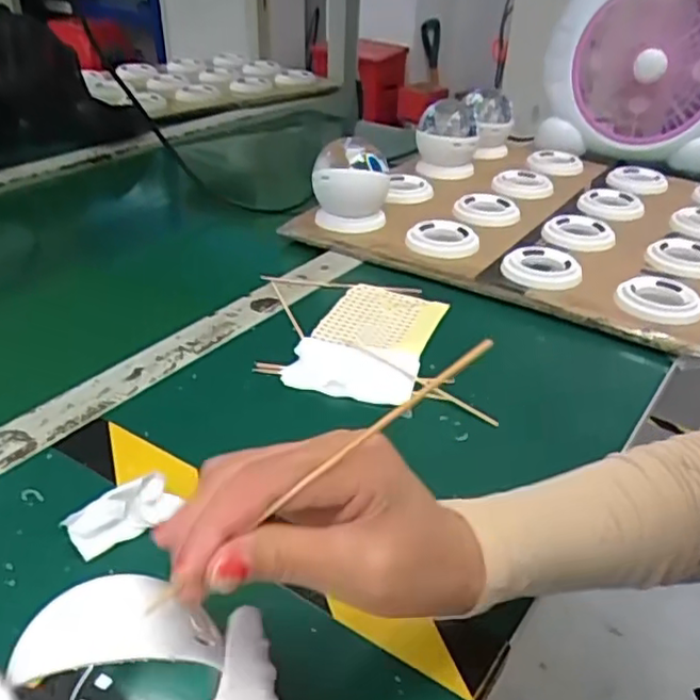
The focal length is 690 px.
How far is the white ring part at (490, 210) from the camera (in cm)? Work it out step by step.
Edge pixels: (452, 208), (520, 212)
Physical size ≈ 7.7 cm
Apparent size = sqrt((520 - 452)^2 + (212 - 208)^2) = 68 px
Distance from the camera = focal length * physical size / apparent size = 690 * 7.7 / 68 = 78.1 cm
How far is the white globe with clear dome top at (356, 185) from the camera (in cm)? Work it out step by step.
Edge pixels: (350, 137), (350, 233)
Physical size ≈ 10.2 cm
Apparent size = 233 - 137 = 96 px
Distance from the camera = focal length * physical size / apparent size = 690 * 10.2 / 96 = 73.3 cm
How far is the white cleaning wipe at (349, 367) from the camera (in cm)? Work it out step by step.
Edge pixels: (284, 368), (414, 389)
Physical size ≈ 9.9 cm
Apparent size = sqrt((414 - 284)^2 + (389 - 368)^2) = 132 px
Distance from the camera = focal length * physical size / apparent size = 690 * 9.9 / 132 = 51.8 cm
